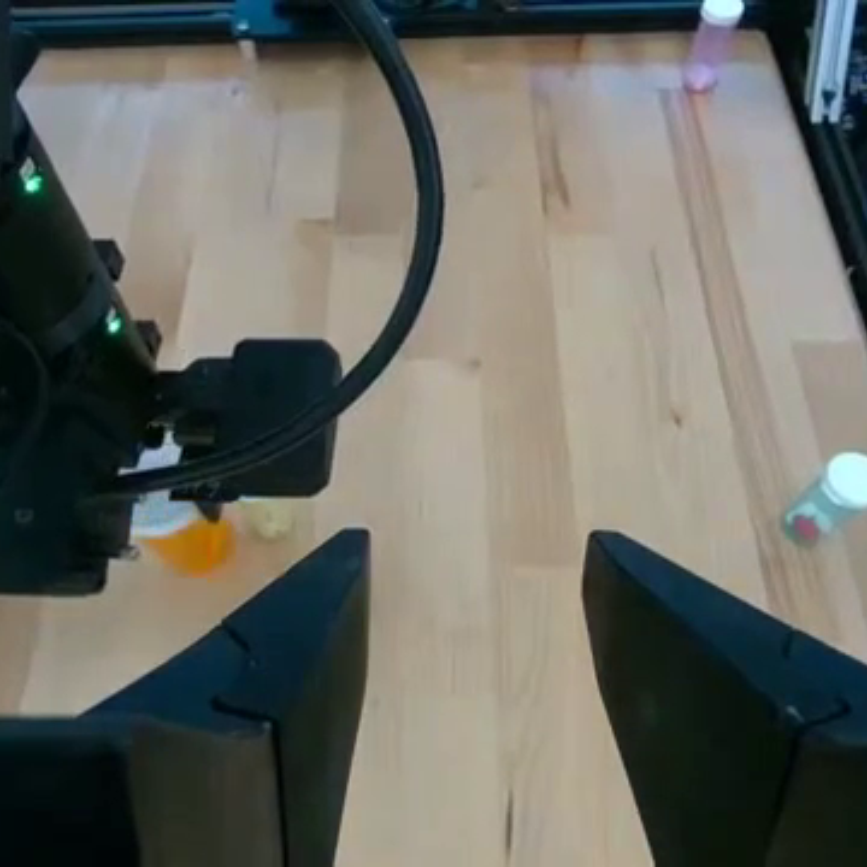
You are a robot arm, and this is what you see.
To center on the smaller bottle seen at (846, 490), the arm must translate right.
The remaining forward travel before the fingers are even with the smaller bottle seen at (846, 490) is 23.3 cm.
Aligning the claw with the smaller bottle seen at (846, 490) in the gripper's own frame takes 19.2 cm to the right and 8.8 cm down.
